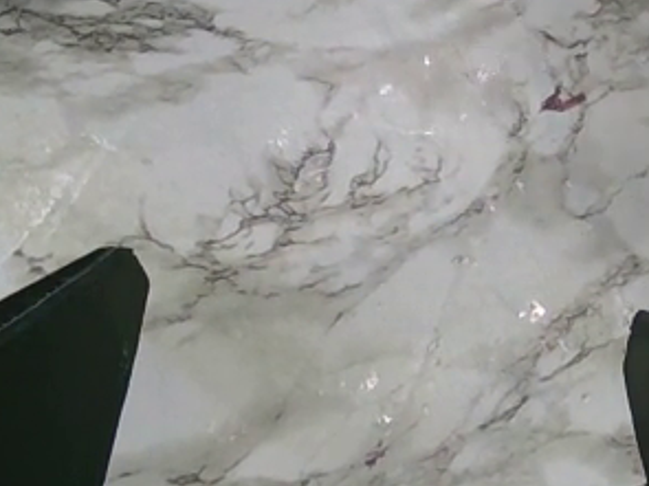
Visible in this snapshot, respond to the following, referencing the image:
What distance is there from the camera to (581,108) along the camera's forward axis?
1.458 ft

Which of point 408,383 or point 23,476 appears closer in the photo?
point 23,476

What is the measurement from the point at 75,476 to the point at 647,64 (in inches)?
16.13

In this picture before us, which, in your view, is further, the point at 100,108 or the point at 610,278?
the point at 610,278

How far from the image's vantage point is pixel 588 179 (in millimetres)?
444

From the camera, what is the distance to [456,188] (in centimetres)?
42.7

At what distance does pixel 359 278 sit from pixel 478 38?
136 mm

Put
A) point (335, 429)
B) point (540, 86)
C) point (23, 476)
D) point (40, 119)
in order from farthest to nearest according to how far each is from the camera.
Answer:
point (540, 86) > point (335, 429) > point (40, 119) > point (23, 476)

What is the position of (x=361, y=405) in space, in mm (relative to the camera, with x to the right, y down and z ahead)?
(18, 77, 413)

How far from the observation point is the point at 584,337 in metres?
0.44

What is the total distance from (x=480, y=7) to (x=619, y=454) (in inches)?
9.64

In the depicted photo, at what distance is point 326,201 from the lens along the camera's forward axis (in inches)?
16.18

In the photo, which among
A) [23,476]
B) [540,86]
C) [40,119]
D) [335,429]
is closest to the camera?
[23,476]

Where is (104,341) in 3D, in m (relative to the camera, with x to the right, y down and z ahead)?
(-0.034, 0.015, 0.139)

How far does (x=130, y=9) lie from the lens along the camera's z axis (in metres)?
0.39

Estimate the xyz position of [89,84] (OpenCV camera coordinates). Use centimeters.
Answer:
(-10.3, -7.0, 38.7)

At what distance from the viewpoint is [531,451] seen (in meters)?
0.43

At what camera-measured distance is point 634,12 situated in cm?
45.4

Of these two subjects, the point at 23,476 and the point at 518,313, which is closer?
the point at 23,476

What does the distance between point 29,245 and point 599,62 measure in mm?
297

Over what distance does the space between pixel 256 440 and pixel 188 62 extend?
0.575ft

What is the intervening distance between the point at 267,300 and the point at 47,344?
0.931ft

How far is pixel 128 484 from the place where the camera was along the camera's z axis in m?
0.39
